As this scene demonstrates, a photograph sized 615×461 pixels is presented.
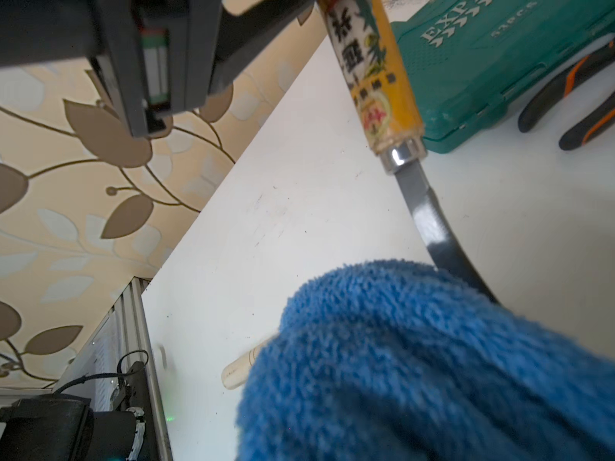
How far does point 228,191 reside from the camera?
1.664ft

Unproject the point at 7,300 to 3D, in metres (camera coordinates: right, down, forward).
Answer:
(-0.556, 0.121, 0.485)

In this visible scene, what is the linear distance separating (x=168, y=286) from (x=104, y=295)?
208 mm

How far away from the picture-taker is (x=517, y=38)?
0.214m

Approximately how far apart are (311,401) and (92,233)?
63.1cm

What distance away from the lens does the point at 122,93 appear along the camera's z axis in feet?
0.287

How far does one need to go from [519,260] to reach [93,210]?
655 mm

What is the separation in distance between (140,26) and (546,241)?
263 millimetres

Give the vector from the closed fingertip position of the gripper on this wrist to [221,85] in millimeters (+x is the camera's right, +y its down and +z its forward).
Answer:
(-39, -108, 16)

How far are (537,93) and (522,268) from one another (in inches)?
5.67

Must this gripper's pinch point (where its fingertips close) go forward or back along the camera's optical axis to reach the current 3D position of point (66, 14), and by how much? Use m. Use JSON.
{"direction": "back", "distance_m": 0.030}

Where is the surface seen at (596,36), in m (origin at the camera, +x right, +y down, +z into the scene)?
(0.240, -0.151, 0.210)

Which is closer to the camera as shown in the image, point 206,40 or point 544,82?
point 206,40

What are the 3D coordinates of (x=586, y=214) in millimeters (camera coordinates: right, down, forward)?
(202, -10, 185)

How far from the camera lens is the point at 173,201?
579 millimetres

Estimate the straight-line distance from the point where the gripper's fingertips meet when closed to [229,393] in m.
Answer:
0.257

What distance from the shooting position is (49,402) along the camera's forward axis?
27.1 cm

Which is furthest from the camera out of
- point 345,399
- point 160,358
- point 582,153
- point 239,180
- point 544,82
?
point 239,180

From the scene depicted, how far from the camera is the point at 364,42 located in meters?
0.089

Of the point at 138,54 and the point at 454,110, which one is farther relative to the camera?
the point at 454,110

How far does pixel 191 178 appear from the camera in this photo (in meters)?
0.580

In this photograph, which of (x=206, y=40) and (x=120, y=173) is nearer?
(x=206, y=40)

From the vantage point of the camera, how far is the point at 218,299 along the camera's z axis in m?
0.382

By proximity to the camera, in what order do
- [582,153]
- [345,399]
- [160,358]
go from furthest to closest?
1. [160,358]
2. [582,153]
3. [345,399]

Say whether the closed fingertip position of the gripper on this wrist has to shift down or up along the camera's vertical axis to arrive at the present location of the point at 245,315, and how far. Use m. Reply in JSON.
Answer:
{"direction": "down", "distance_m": 0.054}

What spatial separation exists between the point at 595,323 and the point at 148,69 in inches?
10.49

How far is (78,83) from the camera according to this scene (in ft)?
1.381
